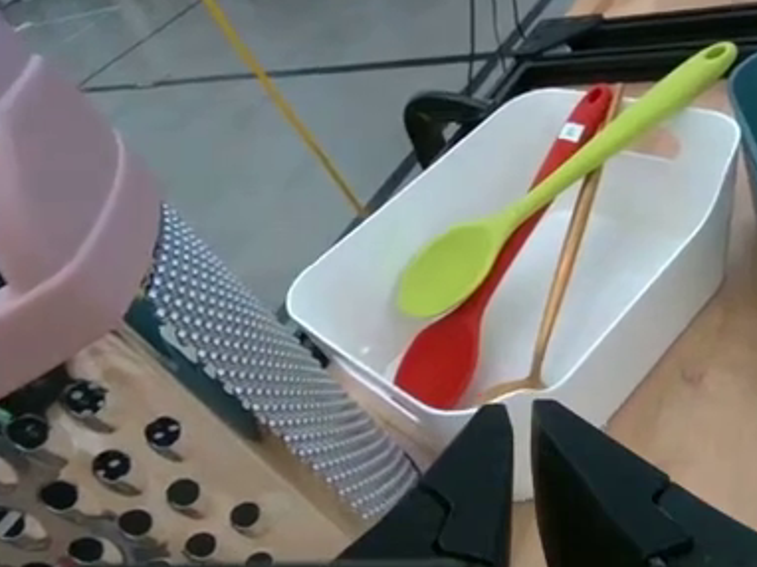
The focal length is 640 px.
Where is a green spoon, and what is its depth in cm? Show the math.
Pixel: (442, 274)
Edge pixels: (401, 310), (702, 50)
Span in pixels = sqrt((702 - 401)^2 + (310 - 50)^2) = 398 px
Physical span: about 19.4 cm
Distance from the camera = focal length * physical span / span in pixels = 640 * 19.4 / 398 = 31.2 cm
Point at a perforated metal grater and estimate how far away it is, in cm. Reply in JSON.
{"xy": [78, 413], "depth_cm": 13.0}
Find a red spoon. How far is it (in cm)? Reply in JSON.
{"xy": [438, 361], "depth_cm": 31.7}
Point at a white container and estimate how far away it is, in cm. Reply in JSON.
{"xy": [654, 244], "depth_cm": 35.5}
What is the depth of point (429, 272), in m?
0.336
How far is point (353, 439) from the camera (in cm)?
21.4
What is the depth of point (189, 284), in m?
0.156
